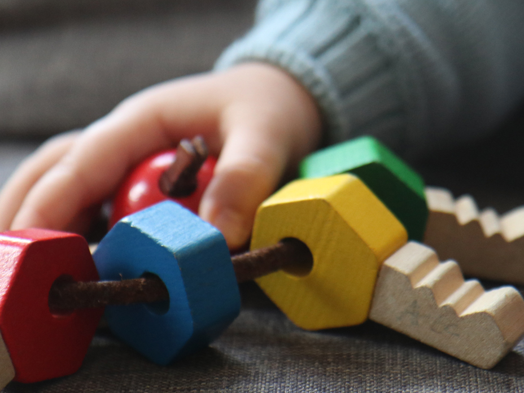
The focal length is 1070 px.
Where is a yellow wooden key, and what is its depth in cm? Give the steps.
Position in the image: (330, 246)
Opposite edges: (319, 328), (336, 174)
Size in pixels = sqrt((336 - 319)**2 + (328 - 174)**2) = 155 px
Real size ~ 3.6 cm
Distance from the camera = focal length * real size / size in pixels = 1070 * 3.6 / 155 = 24.9 cm
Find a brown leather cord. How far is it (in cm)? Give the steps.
Position in the image: (158, 290)
Opposite edges: (49, 303), (312, 256)
Size in pixels = sqrt((312 - 49)**2 + (303 - 256)**2) = 267 px
Real size ~ 5.8 cm
Distance from the camera = focal length * real size / size in pixels = 1070 * 5.8 / 267 = 23.2 cm
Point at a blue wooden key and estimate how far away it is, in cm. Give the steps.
Position in the image: (180, 275)
Opposite edges: (151, 208), (190, 353)
Size in pixels = sqrt((190 - 151)**2 + (353 - 208)**2) = 150 px
Real size ~ 3.3 cm
Distance from the camera = focal length * real size / size in pixels = 1070 * 3.3 / 150 = 23.5 cm
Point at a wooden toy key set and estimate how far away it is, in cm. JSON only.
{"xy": [197, 278], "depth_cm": 22.9}
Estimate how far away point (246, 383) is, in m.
0.23
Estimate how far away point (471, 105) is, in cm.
34.6
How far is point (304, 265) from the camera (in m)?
0.26
